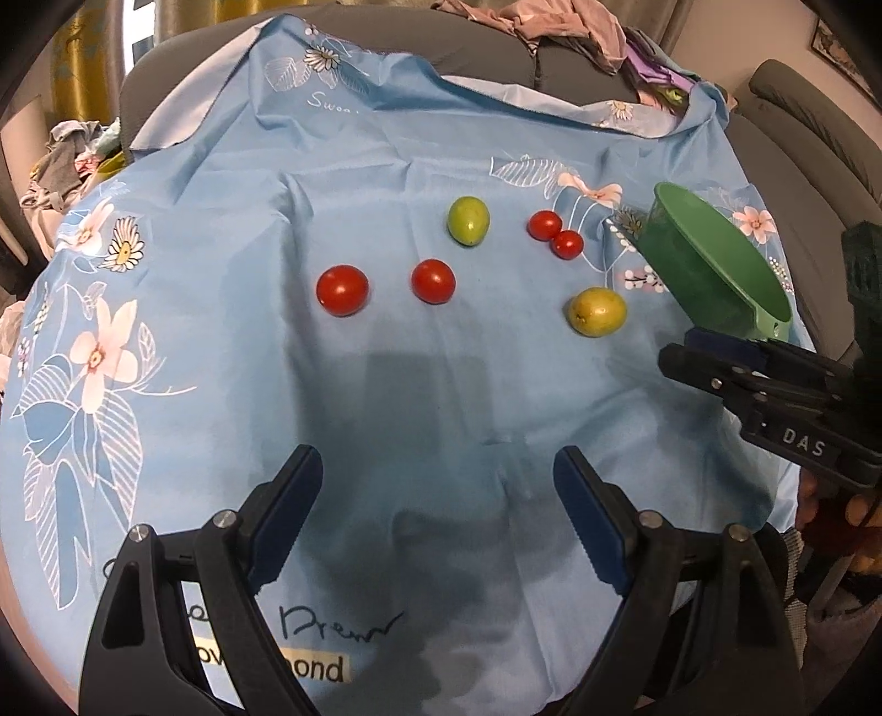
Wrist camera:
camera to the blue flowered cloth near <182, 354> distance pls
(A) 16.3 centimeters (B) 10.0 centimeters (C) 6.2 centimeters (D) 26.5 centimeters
(A)
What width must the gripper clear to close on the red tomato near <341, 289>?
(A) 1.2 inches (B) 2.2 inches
(A)
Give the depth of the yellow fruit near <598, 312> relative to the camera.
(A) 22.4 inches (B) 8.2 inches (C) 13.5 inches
(B)
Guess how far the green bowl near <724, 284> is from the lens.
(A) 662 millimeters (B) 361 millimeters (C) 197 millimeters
(C)
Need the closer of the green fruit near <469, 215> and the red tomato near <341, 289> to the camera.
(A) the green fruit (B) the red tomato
(B)
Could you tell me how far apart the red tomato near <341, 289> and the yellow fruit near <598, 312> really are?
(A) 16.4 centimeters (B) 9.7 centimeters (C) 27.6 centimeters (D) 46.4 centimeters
(A)
